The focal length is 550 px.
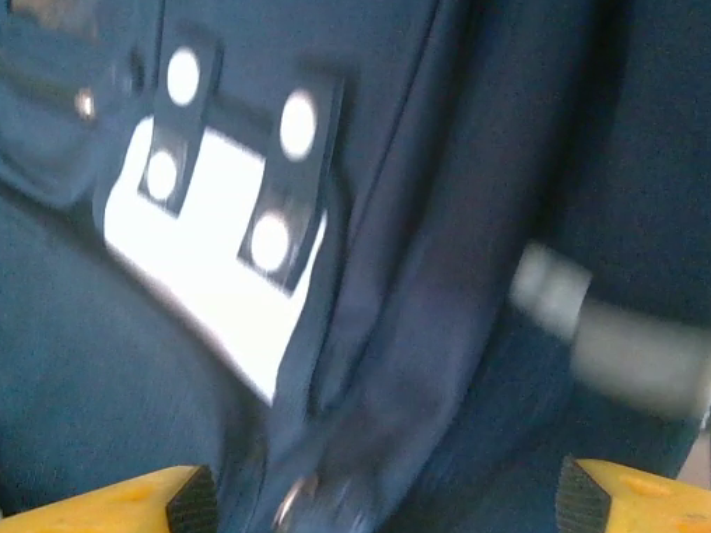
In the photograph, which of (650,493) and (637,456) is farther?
(637,456)

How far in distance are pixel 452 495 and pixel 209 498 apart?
2.89 inches

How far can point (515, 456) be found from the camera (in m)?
0.14

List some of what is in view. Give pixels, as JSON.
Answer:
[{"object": "student bag", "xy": [388, 158]}]

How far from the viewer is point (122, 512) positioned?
0.07 metres

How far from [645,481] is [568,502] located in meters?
0.01

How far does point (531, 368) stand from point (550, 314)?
0.59 inches

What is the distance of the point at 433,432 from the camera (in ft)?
0.45

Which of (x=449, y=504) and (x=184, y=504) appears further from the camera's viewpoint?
(x=449, y=504)

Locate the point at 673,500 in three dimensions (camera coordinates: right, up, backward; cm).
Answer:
(4.2, -3.1, -7.0)

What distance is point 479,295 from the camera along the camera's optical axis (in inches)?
5.17

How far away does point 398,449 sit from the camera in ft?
0.46

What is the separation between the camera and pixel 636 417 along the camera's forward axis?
0.13m

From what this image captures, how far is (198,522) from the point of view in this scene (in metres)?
0.09

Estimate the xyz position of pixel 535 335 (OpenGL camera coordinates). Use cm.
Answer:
(4.6, -1.8, -14.0)

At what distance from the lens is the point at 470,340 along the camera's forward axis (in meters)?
0.13
